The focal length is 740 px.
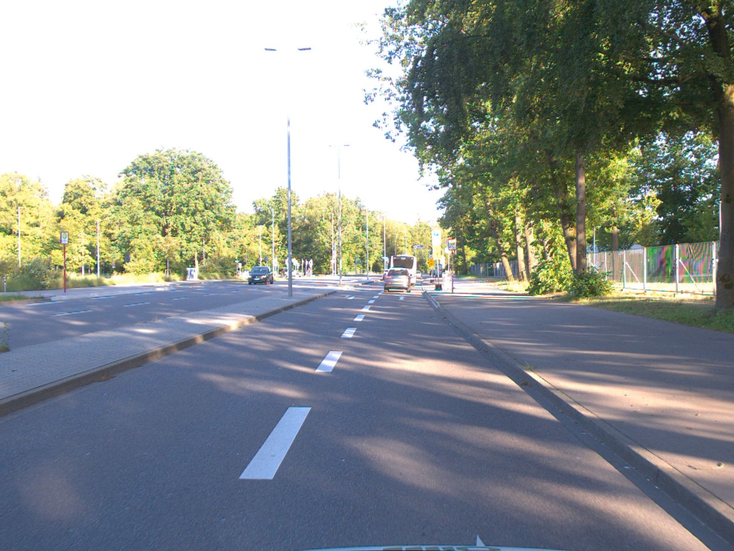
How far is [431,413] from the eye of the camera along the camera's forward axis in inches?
314

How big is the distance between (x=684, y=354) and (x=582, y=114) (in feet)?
27.5

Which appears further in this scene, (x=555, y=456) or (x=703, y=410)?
(x=703, y=410)

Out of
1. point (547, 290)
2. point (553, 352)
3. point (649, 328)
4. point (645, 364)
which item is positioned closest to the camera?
point (645, 364)

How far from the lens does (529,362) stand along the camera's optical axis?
1134cm

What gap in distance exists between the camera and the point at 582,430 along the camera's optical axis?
712cm

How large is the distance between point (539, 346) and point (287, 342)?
513cm

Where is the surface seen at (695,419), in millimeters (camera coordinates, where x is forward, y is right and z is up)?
(6896, 3119, -1302)

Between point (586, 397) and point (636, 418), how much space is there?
3.84 feet

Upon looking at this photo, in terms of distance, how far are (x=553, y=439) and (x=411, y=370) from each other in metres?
4.72

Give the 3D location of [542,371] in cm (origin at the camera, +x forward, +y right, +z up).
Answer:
(1055, 251, -132)

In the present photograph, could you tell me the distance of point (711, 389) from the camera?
8.29m

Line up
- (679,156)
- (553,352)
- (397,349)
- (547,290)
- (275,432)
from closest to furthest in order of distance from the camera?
1. (275,432)
2. (553,352)
3. (397,349)
4. (547,290)
5. (679,156)

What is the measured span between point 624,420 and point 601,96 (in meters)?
11.7

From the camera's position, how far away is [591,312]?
21.2m

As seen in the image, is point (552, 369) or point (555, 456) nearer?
point (555, 456)

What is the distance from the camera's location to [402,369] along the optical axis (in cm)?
1156

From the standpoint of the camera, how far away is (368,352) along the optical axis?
13.9 meters

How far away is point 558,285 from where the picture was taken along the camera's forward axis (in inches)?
1413

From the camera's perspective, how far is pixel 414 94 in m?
15.8

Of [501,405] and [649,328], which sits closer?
[501,405]

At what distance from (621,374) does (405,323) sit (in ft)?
39.4

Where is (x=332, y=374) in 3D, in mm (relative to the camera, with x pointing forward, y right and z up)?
(10828, -497, -1375)
